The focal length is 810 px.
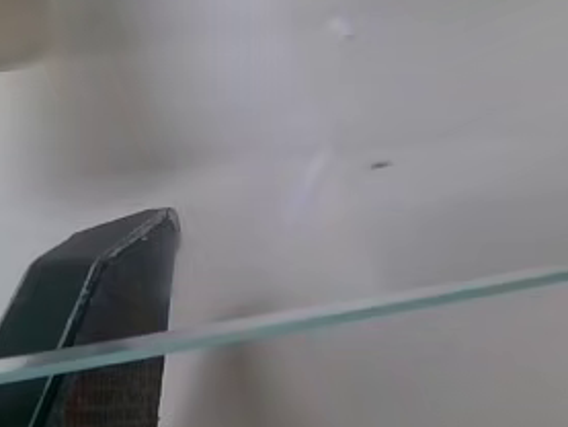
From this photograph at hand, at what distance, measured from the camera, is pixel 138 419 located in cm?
8.1

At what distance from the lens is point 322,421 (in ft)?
0.357

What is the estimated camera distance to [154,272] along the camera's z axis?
0.291ft

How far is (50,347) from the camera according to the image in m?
0.068

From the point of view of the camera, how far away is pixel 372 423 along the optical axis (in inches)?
4.27

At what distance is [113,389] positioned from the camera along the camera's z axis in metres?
0.075

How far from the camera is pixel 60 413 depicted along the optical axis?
0.065 metres
